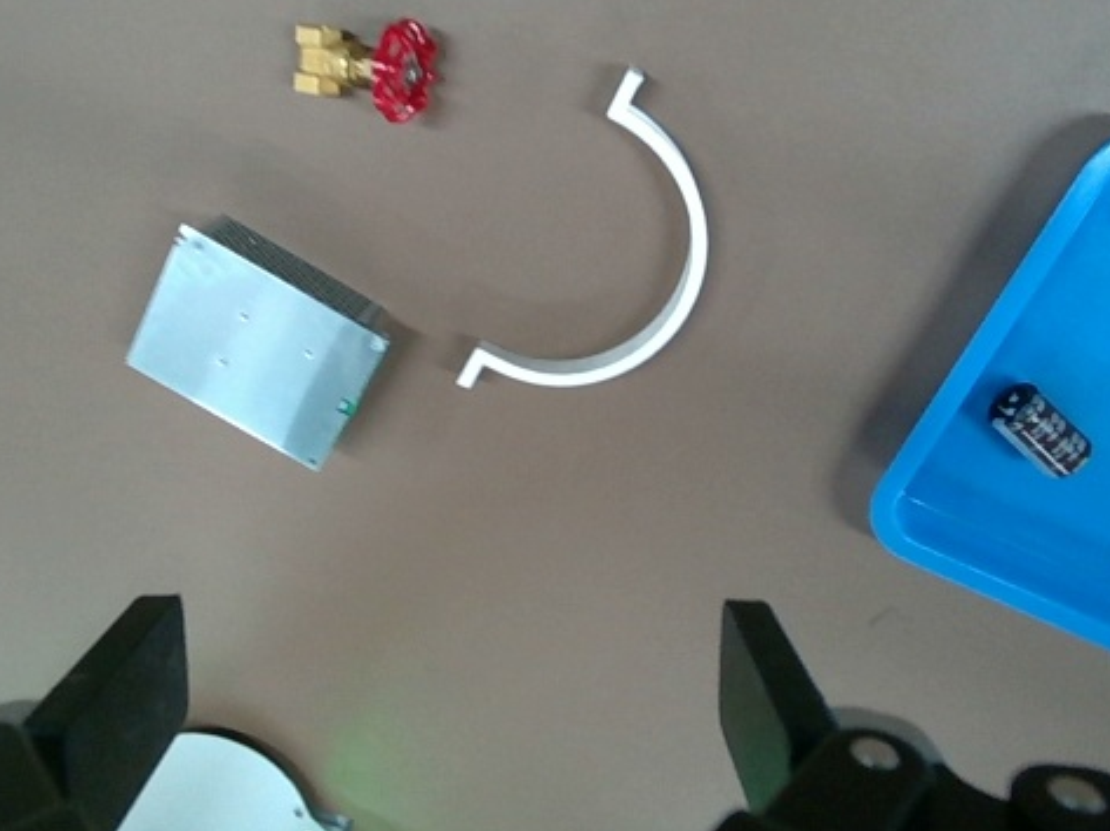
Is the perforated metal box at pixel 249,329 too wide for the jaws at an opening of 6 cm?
yes

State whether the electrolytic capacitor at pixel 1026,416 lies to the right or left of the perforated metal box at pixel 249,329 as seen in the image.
right

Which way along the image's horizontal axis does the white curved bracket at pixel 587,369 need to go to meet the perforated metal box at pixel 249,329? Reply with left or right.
left

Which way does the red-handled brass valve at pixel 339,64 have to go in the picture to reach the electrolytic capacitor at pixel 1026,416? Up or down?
down

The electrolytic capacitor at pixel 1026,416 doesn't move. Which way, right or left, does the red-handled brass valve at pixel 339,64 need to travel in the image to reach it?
right

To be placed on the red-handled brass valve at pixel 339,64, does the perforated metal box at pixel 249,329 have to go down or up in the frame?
up

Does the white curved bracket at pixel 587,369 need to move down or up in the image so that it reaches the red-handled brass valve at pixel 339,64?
up

